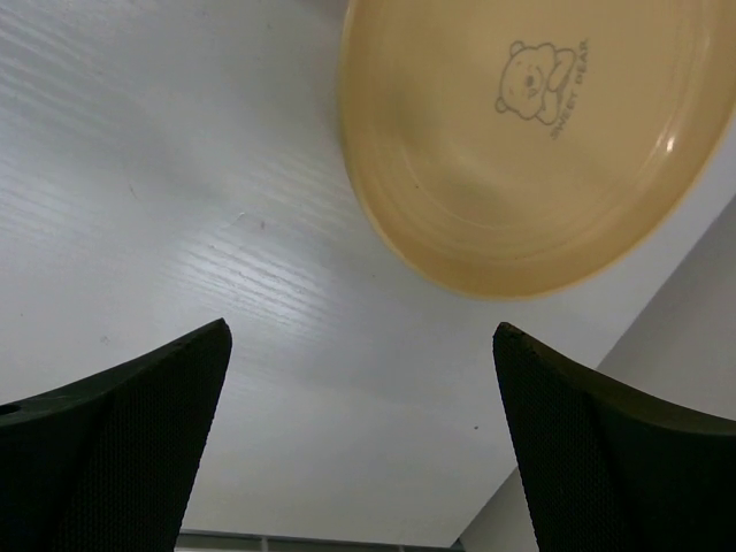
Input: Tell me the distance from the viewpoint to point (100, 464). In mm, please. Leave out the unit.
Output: 80
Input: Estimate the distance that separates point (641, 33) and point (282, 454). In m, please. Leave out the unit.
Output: 0.290
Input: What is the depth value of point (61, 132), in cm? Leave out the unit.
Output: 15.9
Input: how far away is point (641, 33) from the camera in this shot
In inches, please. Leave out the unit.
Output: 8.3
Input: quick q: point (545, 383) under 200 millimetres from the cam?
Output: Yes.
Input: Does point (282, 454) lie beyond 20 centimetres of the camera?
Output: Yes.
